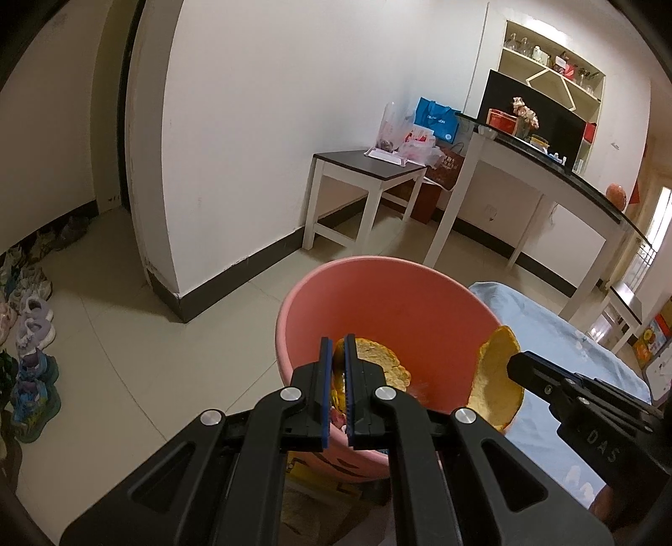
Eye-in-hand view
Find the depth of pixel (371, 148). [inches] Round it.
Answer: I'd estimate 55 in.
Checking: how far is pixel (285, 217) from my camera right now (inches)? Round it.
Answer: Around 40 in.
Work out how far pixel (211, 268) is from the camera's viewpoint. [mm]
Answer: Its depth is about 761 mm.
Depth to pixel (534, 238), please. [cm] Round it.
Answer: I'd say 155 cm.
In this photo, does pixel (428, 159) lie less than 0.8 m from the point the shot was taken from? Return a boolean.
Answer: False
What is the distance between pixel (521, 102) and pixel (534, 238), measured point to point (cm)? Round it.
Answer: Roughly 105 cm.
